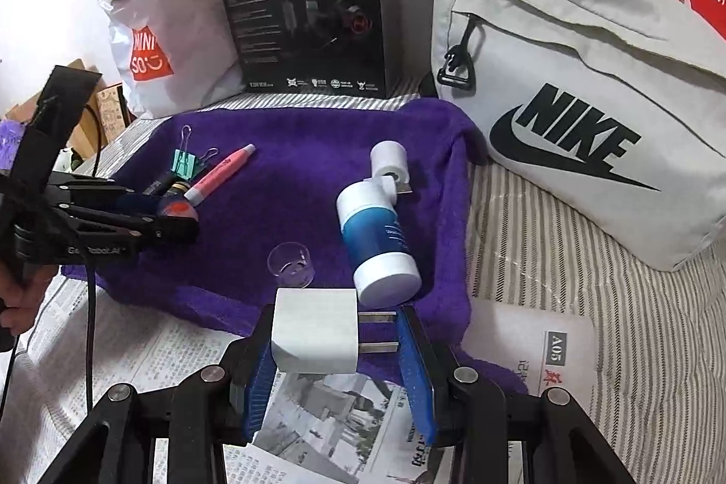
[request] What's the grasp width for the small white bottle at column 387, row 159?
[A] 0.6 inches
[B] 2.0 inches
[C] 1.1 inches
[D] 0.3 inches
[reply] [C] 1.1 inches
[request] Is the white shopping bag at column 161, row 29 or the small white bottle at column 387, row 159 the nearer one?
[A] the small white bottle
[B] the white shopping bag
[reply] [A] the small white bottle
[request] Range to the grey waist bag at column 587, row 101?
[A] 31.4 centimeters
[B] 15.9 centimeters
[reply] [B] 15.9 centimeters
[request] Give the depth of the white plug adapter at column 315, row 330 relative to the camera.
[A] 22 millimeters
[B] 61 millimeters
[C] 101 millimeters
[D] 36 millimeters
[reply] [C] 101 millimeters
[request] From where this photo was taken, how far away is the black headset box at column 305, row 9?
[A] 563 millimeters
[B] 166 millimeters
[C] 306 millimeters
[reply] [C] 306 millimeters
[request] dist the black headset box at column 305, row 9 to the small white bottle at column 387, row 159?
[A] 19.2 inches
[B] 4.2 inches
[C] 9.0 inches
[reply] [C] 9.0 inches
